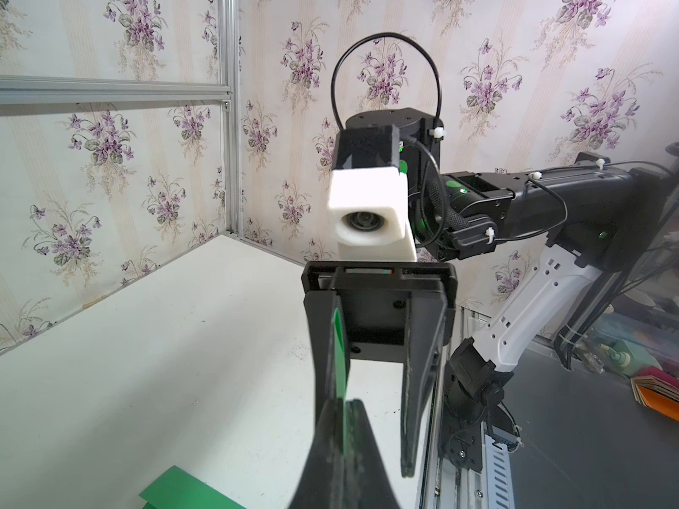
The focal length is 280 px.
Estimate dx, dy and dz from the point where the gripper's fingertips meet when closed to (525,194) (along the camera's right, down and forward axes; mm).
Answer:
(183, -105, 184)

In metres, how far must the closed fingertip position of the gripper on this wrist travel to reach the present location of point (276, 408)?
0.461

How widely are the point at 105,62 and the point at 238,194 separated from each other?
460 millimetres

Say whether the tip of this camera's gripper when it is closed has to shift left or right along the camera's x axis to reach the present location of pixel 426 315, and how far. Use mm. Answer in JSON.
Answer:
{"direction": "right", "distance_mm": 45}

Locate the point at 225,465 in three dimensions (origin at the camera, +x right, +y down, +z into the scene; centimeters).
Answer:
(-16.3, 28.4, 41.8)

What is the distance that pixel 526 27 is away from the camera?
0.538m

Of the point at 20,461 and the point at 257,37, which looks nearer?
the point at 20,461

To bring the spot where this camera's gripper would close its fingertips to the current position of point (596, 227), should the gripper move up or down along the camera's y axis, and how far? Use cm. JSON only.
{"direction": "up", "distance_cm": 8.1}

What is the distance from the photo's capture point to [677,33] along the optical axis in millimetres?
460

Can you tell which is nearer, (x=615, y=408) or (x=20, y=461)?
(x=20, y=461)

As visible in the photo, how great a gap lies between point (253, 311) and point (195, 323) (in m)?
0.118

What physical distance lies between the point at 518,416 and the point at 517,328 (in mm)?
241

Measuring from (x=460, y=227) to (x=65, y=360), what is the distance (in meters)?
0.663

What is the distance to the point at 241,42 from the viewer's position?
75.9 centimetres

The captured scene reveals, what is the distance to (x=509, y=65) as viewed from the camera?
1.878 ft

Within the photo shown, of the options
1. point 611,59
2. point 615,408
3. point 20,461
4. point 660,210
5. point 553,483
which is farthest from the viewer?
point 615,408

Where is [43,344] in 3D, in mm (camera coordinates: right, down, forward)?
(-528, 149, 526)

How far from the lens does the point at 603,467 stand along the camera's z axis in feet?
1.635

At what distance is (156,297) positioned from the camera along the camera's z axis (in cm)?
66.2

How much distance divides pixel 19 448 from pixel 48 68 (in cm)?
53.2

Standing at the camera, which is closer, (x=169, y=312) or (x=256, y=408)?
(x=256, y=408)

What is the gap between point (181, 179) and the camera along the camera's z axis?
2.541 feet

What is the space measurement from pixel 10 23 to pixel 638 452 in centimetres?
124.2

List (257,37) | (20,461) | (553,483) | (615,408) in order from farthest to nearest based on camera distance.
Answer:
(257,37), (615,408), (553,483), (20,461)

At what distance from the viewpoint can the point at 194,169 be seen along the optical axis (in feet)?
2.624

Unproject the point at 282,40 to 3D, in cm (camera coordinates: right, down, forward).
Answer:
(-14.3, -50.7, 72.0)

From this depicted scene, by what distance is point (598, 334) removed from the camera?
736 mm
